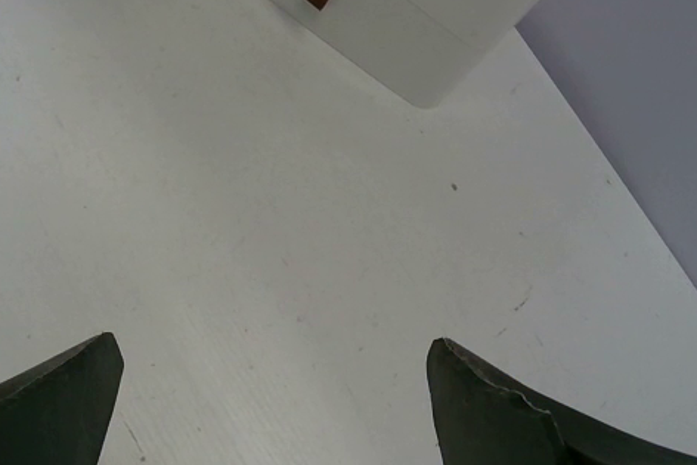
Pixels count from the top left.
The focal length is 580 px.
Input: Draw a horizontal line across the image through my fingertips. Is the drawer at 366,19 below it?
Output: No.
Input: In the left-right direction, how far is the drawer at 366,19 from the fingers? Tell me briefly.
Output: Roughly 0.059 m to the right.
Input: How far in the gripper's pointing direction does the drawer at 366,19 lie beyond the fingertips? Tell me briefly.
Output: Around 0.368 m to go.
